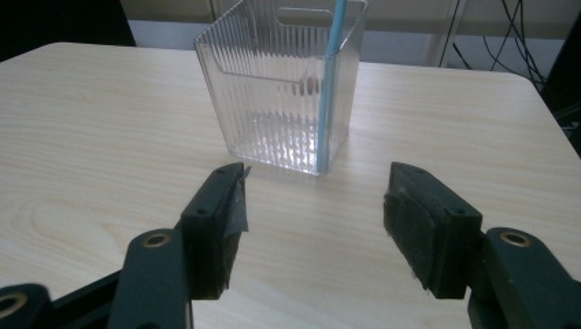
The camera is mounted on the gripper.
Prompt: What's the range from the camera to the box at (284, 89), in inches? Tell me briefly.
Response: Somewhere near 8.0 inches.

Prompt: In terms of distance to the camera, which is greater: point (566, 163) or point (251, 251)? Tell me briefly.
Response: Point (566, 163).

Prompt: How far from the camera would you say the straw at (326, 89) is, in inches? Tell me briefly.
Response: Close to 7.6 inches.

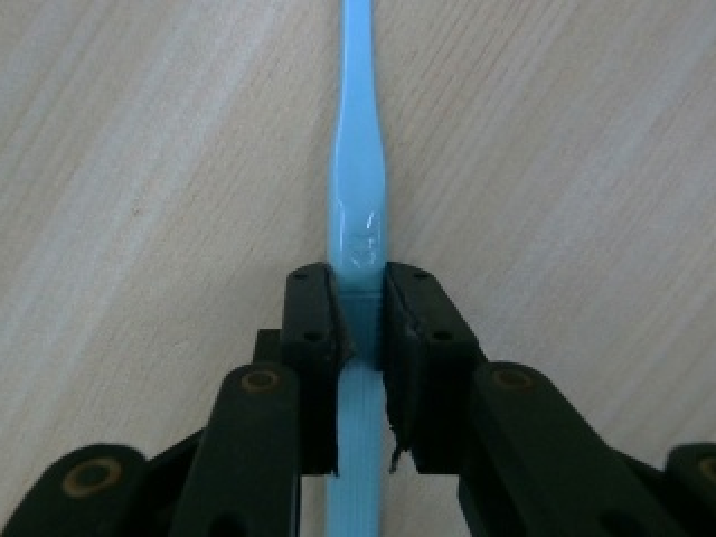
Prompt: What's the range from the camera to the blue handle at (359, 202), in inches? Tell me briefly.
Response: Somewhere near 3.6 inches.

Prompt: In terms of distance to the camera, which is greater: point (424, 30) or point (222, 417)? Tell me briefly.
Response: Point (424, 30).

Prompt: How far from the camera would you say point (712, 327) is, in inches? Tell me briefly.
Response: Close to 4.7 inches.

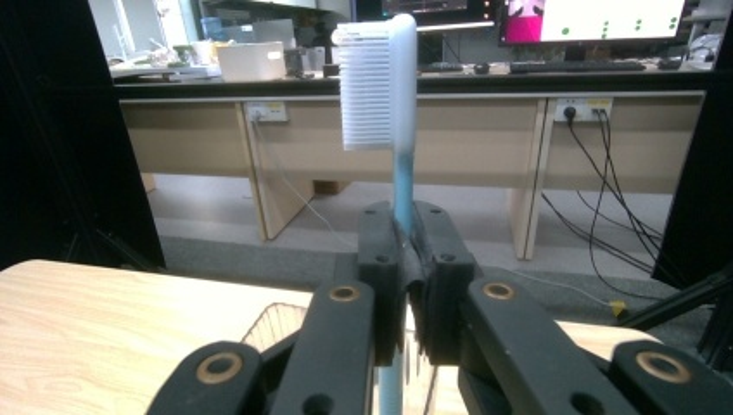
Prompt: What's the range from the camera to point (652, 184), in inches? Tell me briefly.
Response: Somewhere near 49.5 inches.

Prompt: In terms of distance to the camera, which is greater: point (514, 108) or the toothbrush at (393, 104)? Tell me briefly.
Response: Point (514, 108).

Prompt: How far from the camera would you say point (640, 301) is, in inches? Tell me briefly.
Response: Close to 50.7 inches.

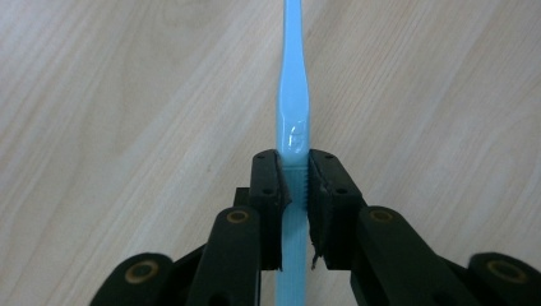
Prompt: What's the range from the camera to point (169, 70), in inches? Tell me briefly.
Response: Somewhere near 5.8 inches.

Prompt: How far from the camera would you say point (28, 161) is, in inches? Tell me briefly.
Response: Close to 5.7 inches.

